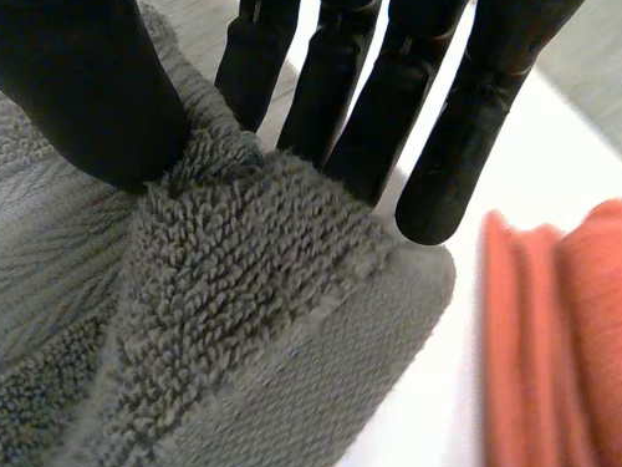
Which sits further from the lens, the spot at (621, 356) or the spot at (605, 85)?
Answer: the spot at (605, 85)
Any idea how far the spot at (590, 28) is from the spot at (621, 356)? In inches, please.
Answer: approx. 16.7 in
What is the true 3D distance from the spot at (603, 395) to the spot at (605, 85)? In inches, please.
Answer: approx. 16.7 in
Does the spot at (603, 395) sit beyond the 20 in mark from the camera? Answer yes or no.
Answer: no
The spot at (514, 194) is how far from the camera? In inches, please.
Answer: approx. 13.6 in
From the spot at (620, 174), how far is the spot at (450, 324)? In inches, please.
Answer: approx. 14.8 in
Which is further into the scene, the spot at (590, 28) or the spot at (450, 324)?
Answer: the spot at (590, 28)
